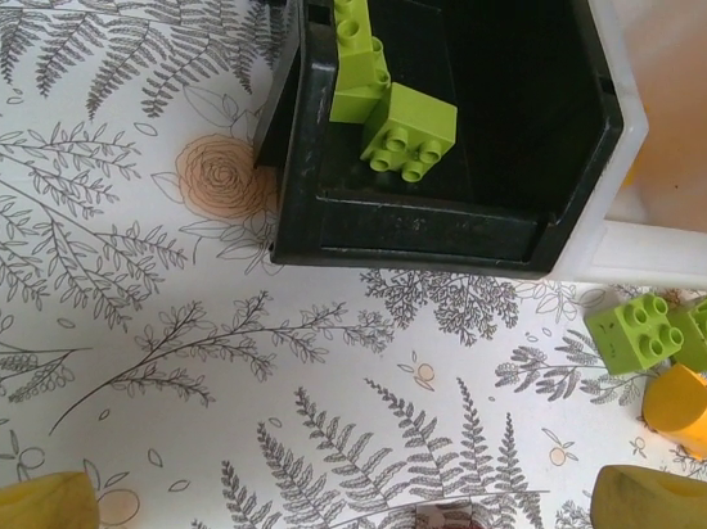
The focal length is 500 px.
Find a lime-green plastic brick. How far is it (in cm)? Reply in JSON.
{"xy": [634, 334], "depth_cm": 23.5}
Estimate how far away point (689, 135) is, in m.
0.27
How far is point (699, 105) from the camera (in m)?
0.26
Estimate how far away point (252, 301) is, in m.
0.20
